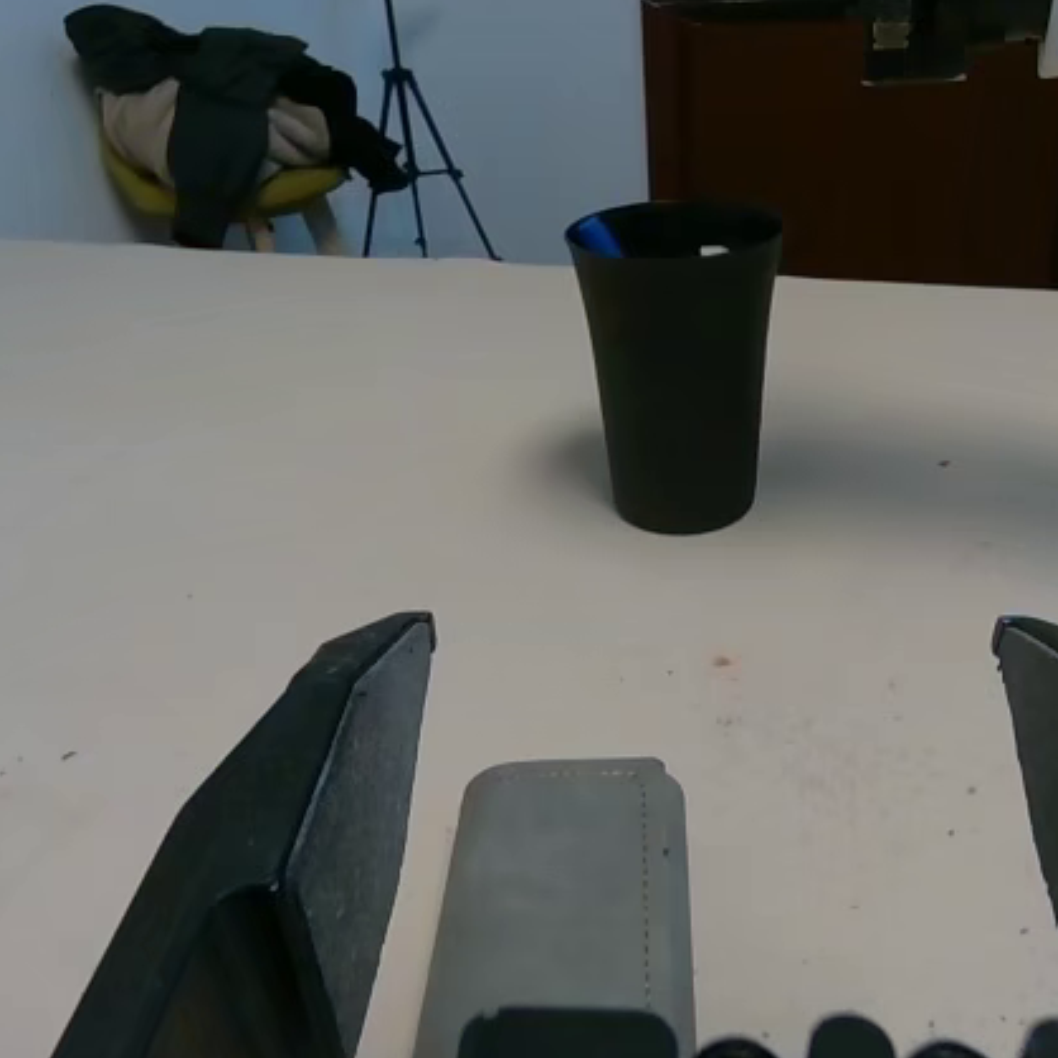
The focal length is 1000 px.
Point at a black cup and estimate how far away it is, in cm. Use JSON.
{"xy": [674, 277], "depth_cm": 33.7}
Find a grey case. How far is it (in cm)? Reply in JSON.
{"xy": [565, 884], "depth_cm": 22.8}
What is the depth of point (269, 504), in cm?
45.0
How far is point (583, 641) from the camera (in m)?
0.349
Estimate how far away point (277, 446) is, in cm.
50.1
